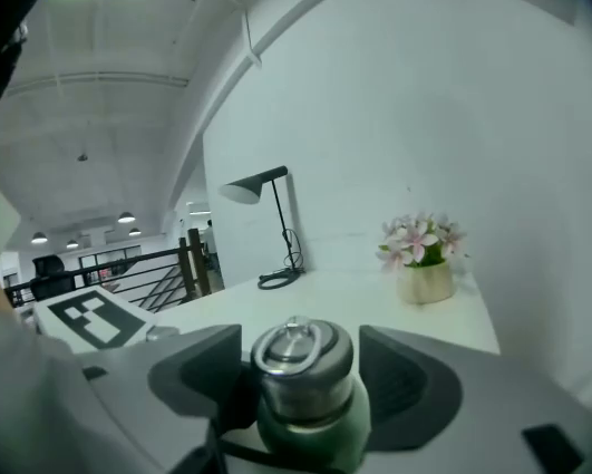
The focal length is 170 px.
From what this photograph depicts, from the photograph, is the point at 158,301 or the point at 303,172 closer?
the point at 303,172

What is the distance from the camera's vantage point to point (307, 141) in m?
0.664

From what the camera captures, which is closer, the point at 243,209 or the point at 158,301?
the point at 243,209

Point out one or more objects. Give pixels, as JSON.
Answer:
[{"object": "lid", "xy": [302, 356]}]

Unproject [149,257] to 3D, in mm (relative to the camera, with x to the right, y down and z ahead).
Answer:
(-2059, 262, 1917)

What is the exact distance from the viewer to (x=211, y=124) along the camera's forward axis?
1.373 m

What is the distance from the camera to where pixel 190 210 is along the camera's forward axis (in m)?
4.341

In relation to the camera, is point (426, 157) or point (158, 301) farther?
point (158, 301)

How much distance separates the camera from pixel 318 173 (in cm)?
65.2

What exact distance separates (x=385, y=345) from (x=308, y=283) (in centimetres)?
52.5

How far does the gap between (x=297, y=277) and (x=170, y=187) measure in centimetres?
367.8

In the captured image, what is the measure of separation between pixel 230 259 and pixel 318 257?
91.0 cm

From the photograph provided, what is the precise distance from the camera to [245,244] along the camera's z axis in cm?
111.8

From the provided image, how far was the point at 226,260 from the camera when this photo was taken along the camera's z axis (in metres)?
1.396

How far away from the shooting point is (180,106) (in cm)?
213.8

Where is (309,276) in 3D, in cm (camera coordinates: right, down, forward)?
(5.4, 15.5, 65.5)

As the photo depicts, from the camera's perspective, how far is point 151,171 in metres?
3.481

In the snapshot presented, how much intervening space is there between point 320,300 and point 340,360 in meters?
0.377
